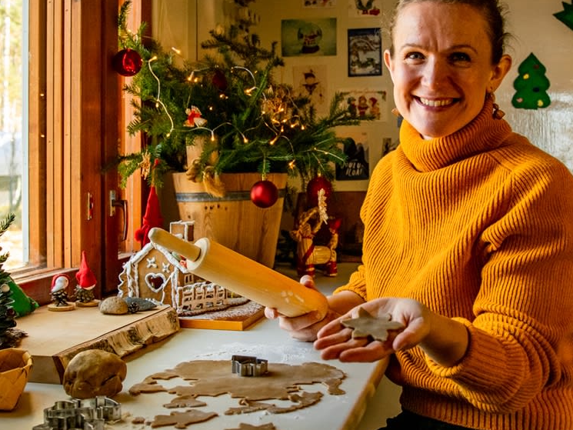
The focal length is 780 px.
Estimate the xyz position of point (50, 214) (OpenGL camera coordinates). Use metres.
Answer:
(-0.51, 0.00, -1.68)

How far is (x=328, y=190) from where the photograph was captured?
84.2 inches

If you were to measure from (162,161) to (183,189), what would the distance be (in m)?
0.08

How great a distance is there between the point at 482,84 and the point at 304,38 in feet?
5.80

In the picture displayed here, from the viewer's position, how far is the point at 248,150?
178 cm

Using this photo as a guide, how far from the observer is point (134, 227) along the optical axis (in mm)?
2074

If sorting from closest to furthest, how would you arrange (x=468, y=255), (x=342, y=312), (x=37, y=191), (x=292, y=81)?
(x=468, y=255), (x=342, y=312), (x=37, y=191), (x=292, y=81)

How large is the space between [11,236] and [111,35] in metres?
0.54

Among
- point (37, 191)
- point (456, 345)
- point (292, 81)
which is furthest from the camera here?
point (292, 81)

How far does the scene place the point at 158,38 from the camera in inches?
81.7

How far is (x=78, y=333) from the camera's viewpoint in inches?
49.4

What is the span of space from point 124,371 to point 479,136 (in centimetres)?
62

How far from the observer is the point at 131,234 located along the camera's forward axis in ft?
6.78

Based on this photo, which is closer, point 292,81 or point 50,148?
point 50,148

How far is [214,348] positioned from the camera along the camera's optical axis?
1328 millimetres

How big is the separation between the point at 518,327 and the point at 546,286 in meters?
0.07

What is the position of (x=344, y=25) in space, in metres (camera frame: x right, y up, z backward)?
(0.21, 0.70, -2.84)

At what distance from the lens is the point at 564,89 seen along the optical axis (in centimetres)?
274

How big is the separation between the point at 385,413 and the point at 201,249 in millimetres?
1455

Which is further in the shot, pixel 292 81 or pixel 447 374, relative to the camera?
pixel 292 81

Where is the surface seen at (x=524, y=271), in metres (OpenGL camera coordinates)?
(0.31, -0.07, -1.02)

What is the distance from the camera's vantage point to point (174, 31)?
2157mm

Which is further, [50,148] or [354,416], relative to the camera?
[50,148]
